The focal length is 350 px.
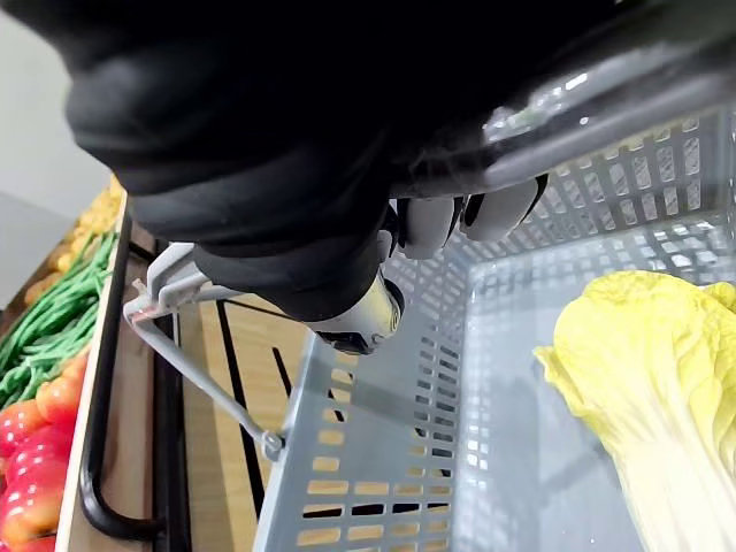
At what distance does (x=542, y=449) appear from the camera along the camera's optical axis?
0.272 m

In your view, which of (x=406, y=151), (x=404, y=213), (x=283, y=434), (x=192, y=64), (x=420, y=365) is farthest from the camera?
(x=420, y=365)

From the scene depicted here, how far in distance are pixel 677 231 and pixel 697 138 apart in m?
0.081

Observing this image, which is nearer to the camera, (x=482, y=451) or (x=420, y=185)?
(x=420, y=185)

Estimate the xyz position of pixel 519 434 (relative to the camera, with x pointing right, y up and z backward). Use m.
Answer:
(0.131, -0.120, -0.287)

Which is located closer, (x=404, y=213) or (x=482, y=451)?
(x=404, y=213)

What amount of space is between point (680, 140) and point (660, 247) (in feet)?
0.287

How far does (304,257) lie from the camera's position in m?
0.066

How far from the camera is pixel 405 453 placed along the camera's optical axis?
26.6 centimetres

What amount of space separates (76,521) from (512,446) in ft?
1.216

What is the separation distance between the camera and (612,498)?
0.223m

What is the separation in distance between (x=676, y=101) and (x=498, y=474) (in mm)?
307

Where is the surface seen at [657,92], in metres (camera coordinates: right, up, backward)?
(0.038, 0.025, -0.044)

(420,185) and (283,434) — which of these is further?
(283,434)

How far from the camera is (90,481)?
0.322 m

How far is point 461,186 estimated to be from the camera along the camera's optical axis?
0.068 m

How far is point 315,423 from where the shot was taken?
204 mm

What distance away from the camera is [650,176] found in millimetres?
246

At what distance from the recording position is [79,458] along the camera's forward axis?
1.111ft

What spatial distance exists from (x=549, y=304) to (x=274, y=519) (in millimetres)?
271

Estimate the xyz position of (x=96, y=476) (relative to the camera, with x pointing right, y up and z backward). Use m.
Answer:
(-0.250, -0.179, -0.329)

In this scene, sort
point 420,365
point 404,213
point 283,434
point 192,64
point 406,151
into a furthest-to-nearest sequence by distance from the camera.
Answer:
point 420,365
point 283,434
point 404,213
point 406,151
point 192,64
